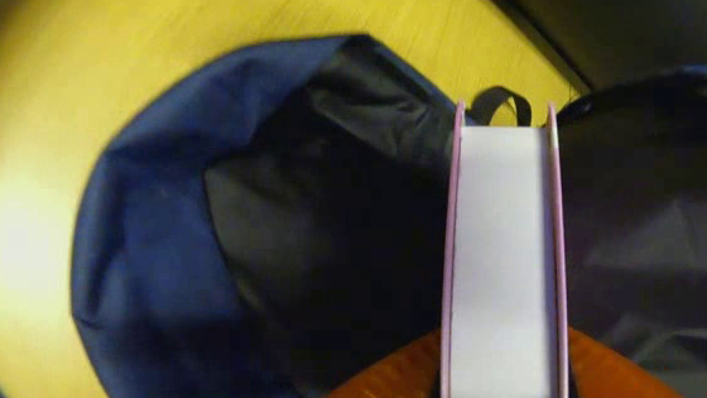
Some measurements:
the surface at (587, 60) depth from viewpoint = 14in
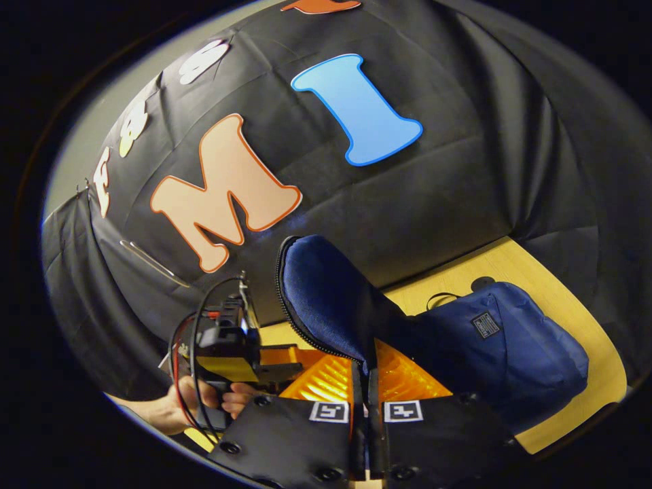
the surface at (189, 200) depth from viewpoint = 18in
